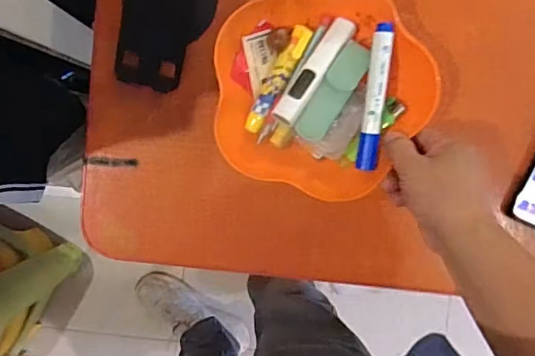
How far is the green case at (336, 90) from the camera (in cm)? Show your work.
Edges: (363, 46), (302, 139)
Actual span across the line of sight ≈ 10.0 cm
Apparent span = √((363 − 302)² + (139 − 46)²) = 111 px
Focal length ≈ 530 px
Distance from the camera = focal length × actual span ÷ apparent span = 530 × 10.0 ÷ 111 = 47.7 cm
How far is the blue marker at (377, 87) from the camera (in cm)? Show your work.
Edges: (385, 21), (365, 171)
Actual span across the line of sight ≈ 13.4 cm
Apparent span = √((385 − 365)² + (171 − 21)²) = 151 px
Distance from the camera = focal length × actual span ÷ apparent span = 530 × 13.4 ÷ 151 = 47.0 cm
